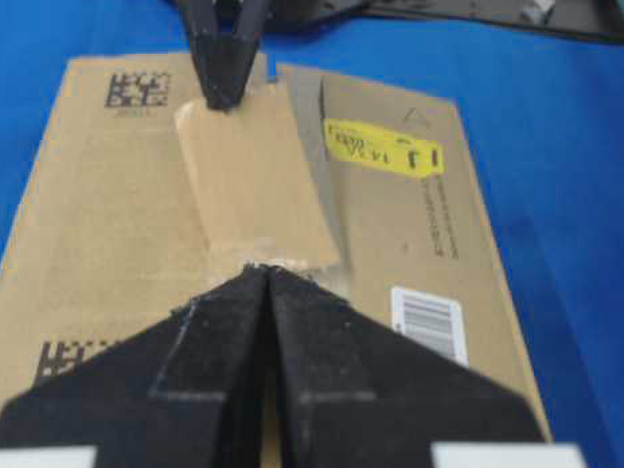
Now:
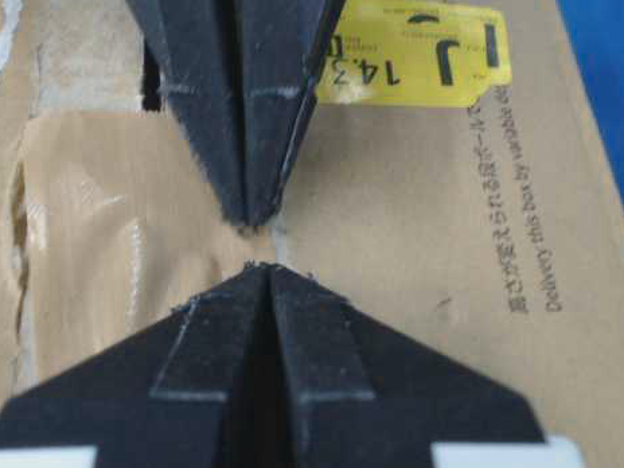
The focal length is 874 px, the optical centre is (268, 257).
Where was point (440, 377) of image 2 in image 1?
on the gripper
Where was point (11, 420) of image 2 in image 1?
on the gripper
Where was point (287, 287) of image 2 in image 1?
on the gripper
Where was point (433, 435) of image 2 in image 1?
on the gripper
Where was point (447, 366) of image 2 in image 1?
on the gripper
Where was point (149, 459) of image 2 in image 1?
on the gripper
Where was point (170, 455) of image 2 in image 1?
on the gripper
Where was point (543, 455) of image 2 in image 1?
on the gripper
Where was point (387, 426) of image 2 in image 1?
on the gripper
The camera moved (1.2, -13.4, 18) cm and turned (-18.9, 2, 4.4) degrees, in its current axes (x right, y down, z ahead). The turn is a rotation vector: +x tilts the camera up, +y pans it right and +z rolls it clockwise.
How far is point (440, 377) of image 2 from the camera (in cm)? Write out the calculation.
In image 1: it moves with the camera, so can't triangulate
Depth ~ 10.3 cm
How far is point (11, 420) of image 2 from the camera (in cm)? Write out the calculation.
In image 1: it moves with the camera, so can't triangulate
Depth ~ 9.1 cm
